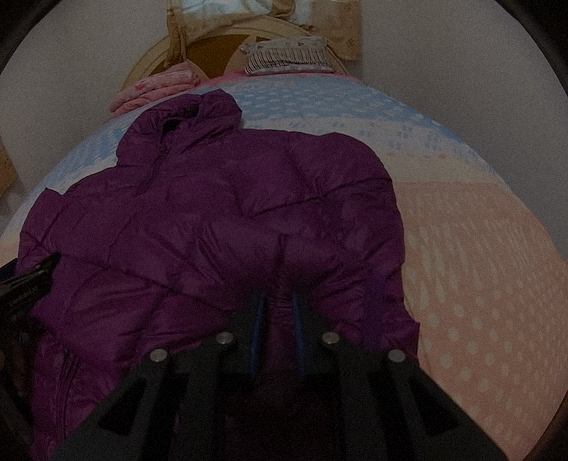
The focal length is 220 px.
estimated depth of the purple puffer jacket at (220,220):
13 centimeters
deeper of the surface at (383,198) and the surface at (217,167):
the surface at (217,167)
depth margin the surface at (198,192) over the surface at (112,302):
8 centimeters
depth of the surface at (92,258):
13 centimeters
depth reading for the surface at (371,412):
4 centimeters
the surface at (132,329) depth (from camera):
10 centimeters
